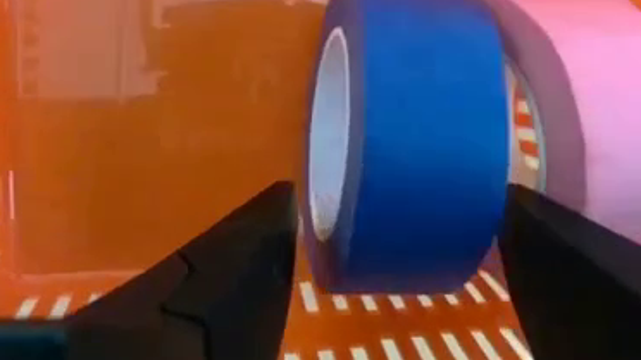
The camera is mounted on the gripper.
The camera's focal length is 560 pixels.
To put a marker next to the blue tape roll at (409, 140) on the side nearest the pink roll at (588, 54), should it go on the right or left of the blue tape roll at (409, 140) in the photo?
right
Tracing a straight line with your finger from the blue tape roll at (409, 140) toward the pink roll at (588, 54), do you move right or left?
right
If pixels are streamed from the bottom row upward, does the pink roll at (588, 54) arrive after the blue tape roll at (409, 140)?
yes
